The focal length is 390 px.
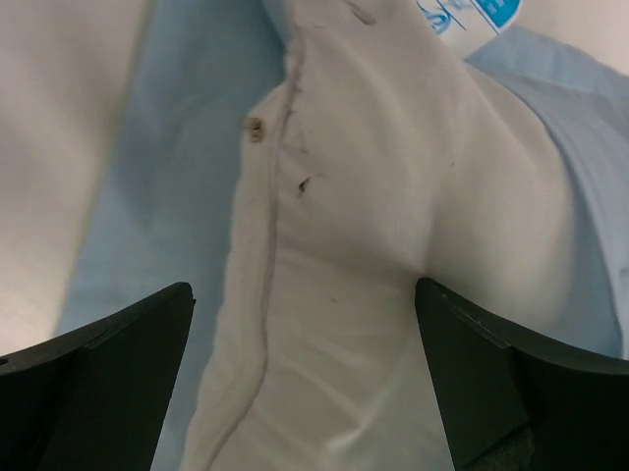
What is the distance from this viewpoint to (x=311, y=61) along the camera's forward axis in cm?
14.2

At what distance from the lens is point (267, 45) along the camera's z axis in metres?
0.217

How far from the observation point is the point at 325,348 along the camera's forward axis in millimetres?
152

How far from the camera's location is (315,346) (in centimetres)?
15.3

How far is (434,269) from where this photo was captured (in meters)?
0.142

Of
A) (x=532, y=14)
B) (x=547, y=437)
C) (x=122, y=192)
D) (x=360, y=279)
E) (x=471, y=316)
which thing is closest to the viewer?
(x=547, y=437)

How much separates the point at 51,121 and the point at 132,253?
7.7cm

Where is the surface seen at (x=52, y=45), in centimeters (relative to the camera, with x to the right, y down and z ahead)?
(-11.8, -8.6, 17.1)

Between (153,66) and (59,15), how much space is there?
4.1 centimetres

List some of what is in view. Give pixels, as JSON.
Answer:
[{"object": "blue-and-white tag", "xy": [472, 15]}]

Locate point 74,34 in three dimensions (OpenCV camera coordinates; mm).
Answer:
(-110, -92, 174)

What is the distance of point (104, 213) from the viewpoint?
20.4cm

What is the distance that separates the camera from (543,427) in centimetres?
6.5

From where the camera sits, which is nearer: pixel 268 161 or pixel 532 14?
pixel 268 161

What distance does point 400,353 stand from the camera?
15.0 centimetres

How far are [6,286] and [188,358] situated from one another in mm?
111
